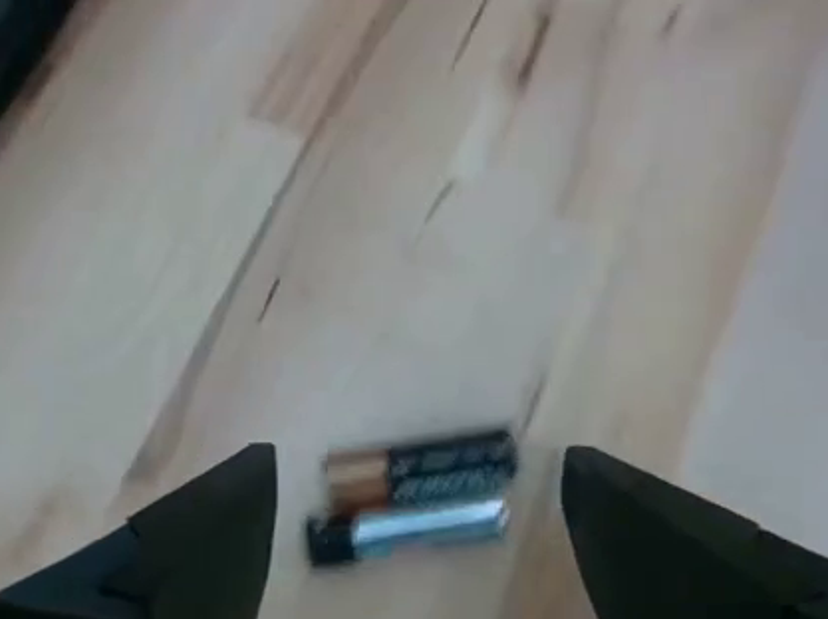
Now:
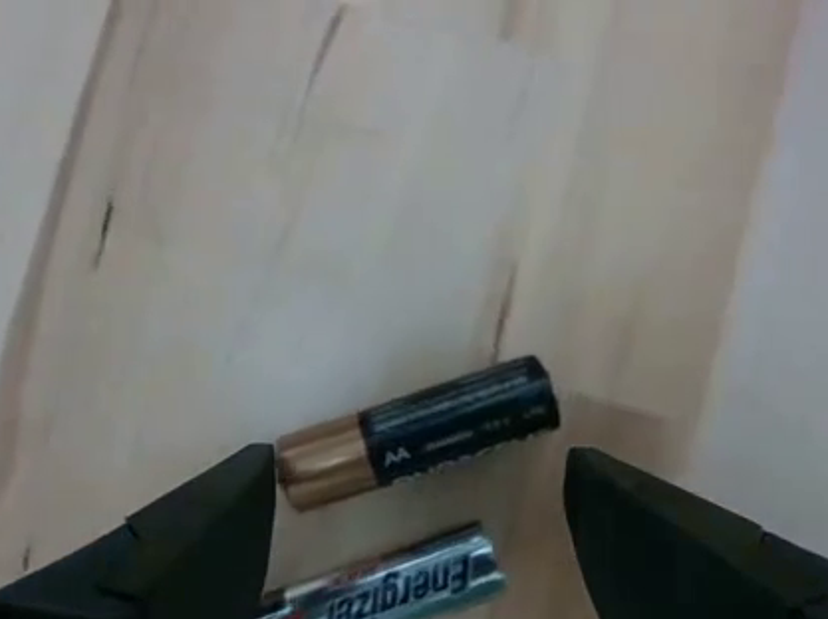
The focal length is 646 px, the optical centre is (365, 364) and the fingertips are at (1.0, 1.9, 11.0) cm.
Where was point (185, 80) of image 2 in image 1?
[342, 207]
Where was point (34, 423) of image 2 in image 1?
[195, 421]
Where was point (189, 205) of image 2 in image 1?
[331, 288]
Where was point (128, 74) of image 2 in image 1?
[304, 197]
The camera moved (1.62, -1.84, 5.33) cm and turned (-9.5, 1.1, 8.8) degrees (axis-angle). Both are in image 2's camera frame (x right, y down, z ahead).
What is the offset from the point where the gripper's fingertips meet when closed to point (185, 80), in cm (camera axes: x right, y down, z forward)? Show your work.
In image 1: (342, 207)
Lens distortion: small
With the camera's turn undone = (342, 207) rotated by (9.5, -1.1, -8.8) degrees = (294, 95)
Shift in x = 294 - 185 = 109 px
Pixels from centre = 294 - 365 = -71 px
Depth = (focal length × move right - pixels from centre × move ahead) / shift = (646 × 1.62 - (-71) × 5.33) / 109 = (1046.52 - (-378.43)) / 109 = 1424.95 / 109 = 13.1 cm
Right of the camera = (x - centre x) × depth / focal length = (185 - 365) × 13.1 / 646 = -3.7 cm
Down from the camera = (y - centre y) × depth / focal length = (80 - 364) × 13.1 / 646 = -5.8 cm
From the fingertips = (right, down, depth) - fingertips = (-3.7, -5.8, 13.1) - (1.0, 1.9, 11.0) = (-4.7, -7.7, 2.1) cm
Between the fingers? no
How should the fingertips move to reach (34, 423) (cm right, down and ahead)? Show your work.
In image 1: (195, 421)
Lens distortion: small
With the camera's turn undone = (195, 421) rotated by (9.5, -1.1, -8.8) degrees = (185, 340)
Shift in x = 185 - 34 = 151 px
Pixels from centre = 185 - 365 = -180 px
Depth = (focal length × move right - pixels from centre × move ahead) / shift = (646 × 1.62 - (-180) × 5.33) / 151 = (1046.52 - (-959.4)) / 151 = 2005.92 / 151 = 13.3 cm
Right of the camera = (x - centre x) × depth / focal length = (34 - 365) × 13.3 / 646 = -6.8 cm
Down from the camera = (y - centre y) × depth / focal length = (423 - 364) × 13.3 / 646 = 1.2 cm
From the fingertips = (right, down, depth) - fingertips = (-6.8, 1.2, 13.3) - (1.0, 1.9, 11.0) = (-7.8, -0.7, 2.3) cm
Between the fingers? no
